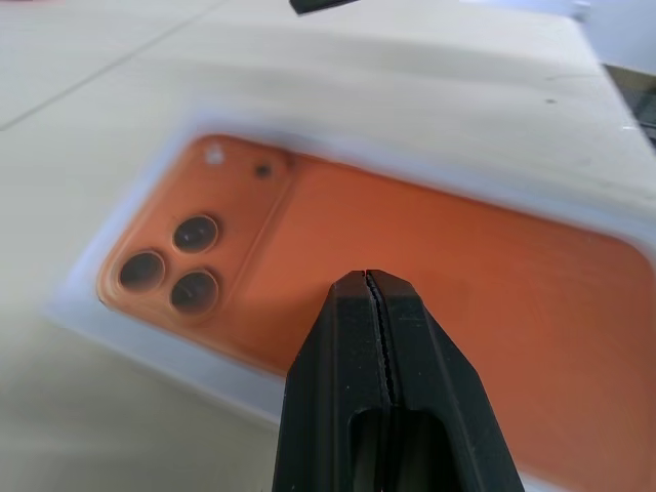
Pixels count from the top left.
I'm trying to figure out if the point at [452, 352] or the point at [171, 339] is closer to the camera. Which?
the point at [452, 352]

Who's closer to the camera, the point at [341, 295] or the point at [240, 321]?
the point at [341, 295]

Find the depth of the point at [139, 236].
13.9cm

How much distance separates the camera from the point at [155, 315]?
12.1cm

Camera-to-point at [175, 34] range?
35.2cm

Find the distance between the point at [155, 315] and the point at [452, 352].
9.1cm

